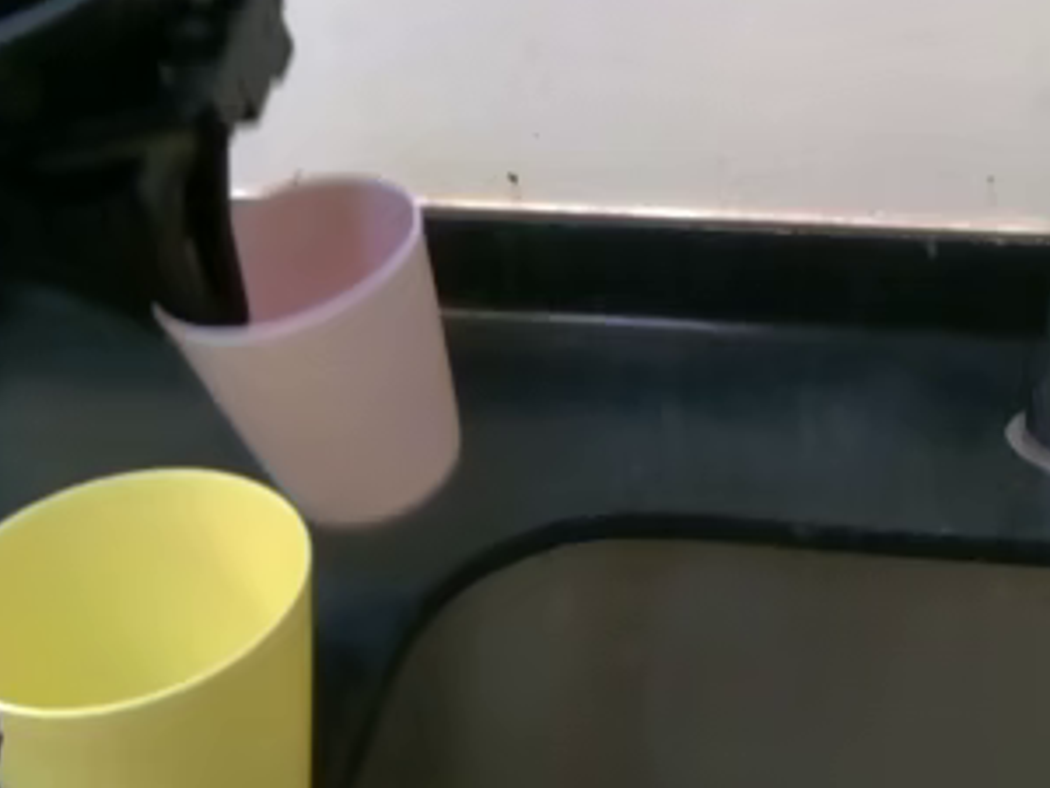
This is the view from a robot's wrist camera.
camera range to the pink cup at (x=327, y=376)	29.2 cm
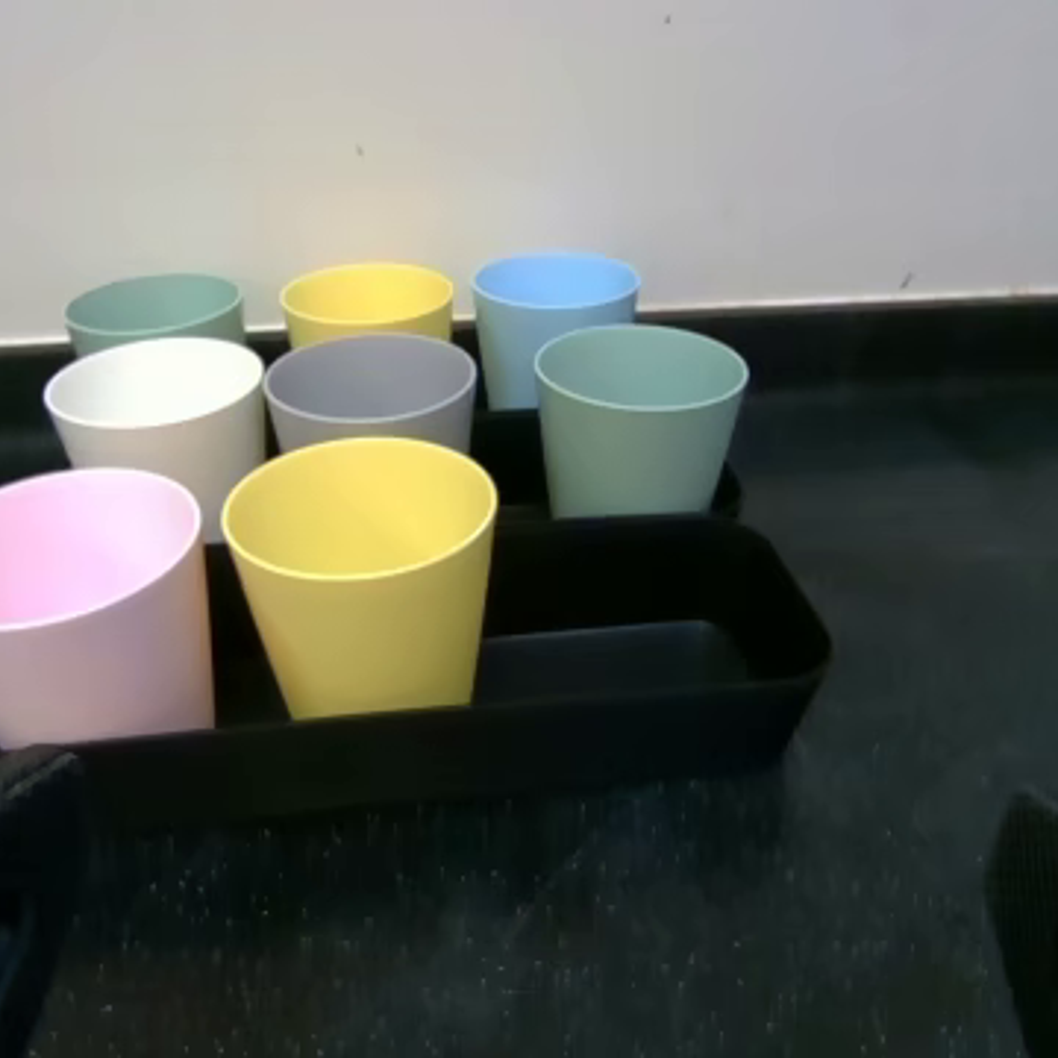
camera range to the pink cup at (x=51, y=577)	27.3 cm
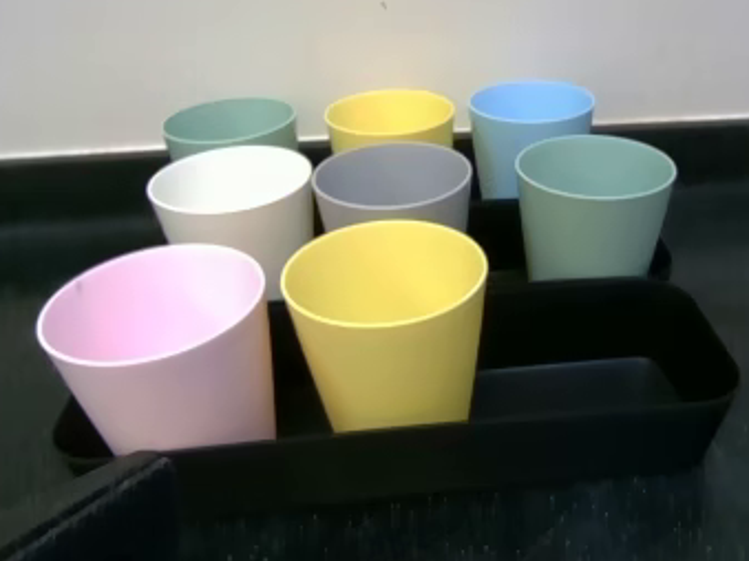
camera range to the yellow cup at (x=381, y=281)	29.4 cm
